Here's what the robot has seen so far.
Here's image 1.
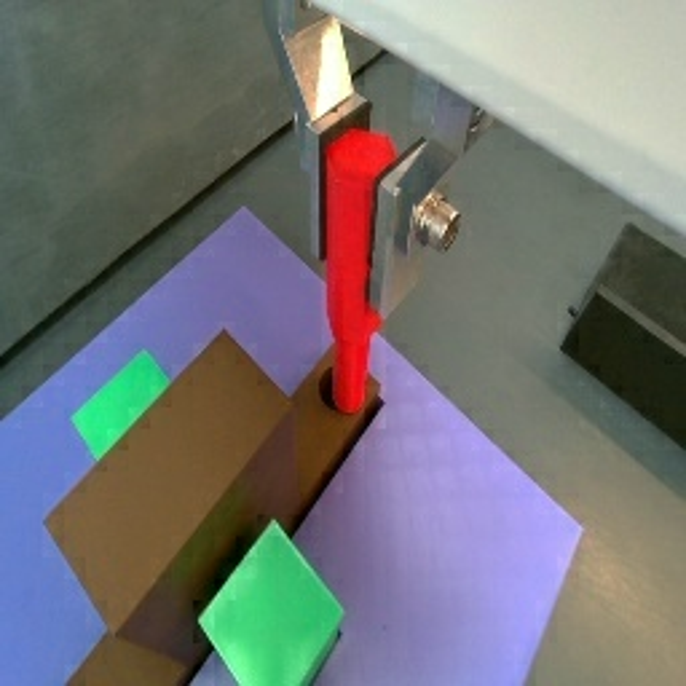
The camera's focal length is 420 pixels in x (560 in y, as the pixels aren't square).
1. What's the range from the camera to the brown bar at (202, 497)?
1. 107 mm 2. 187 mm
1
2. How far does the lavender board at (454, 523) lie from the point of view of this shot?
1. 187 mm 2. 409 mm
1
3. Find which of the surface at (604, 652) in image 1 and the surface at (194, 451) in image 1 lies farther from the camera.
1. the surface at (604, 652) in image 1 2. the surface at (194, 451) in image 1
1
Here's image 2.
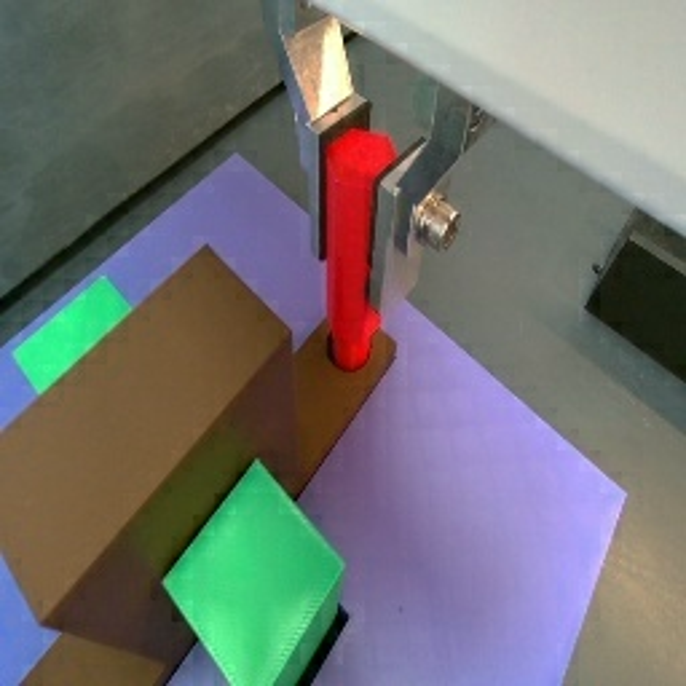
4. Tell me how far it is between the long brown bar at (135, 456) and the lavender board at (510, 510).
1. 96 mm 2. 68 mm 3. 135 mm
3
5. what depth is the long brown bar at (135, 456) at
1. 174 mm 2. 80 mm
2
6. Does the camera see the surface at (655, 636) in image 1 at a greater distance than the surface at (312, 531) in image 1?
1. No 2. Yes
2
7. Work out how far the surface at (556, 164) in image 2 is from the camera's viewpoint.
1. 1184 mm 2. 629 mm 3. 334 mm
3
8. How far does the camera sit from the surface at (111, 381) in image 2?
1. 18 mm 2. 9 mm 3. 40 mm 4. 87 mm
4
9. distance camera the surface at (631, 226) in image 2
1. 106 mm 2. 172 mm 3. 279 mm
3
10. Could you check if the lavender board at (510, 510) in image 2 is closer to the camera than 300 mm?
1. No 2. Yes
2
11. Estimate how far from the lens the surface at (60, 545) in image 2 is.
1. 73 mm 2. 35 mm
1
